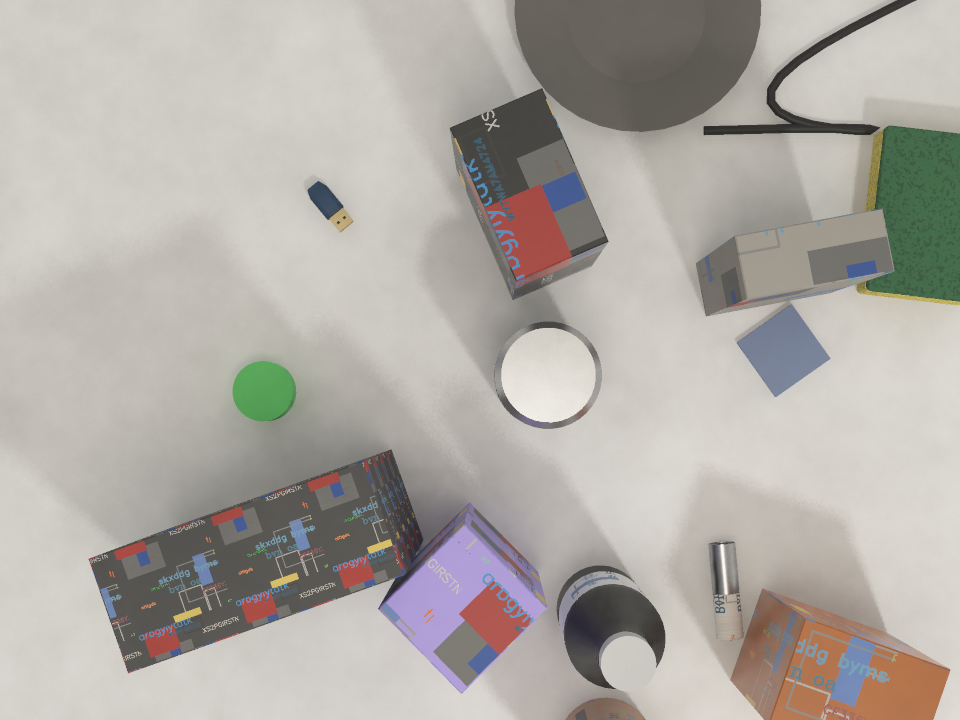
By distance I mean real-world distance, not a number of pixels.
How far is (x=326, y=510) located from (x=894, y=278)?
0.431 metres

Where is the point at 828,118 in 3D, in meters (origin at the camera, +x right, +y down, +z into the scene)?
(0.241, -0.167, 1.097)

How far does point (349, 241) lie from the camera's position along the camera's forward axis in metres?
1.097

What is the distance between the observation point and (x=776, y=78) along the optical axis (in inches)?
43.00

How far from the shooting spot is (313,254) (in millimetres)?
1097

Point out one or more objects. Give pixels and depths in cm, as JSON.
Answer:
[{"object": "cylinder", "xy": [264, 391], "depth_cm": 107.5}, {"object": "can", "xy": [548, 375], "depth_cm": 97.1}]

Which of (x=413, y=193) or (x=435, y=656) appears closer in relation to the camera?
(x=435, y=656)

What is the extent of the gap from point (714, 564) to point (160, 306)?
419mm

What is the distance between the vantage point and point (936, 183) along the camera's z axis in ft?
3.478

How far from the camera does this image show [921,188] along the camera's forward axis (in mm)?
1060

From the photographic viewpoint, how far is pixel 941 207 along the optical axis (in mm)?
1060

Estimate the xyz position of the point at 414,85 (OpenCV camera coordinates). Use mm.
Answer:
(-45, -190, 1100)

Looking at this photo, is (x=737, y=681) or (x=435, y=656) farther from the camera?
(x=737, y=681)

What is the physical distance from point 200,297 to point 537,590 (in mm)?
330

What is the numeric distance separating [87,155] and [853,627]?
0.604m

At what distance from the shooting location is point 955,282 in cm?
105.8

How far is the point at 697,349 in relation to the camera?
3.586 ft
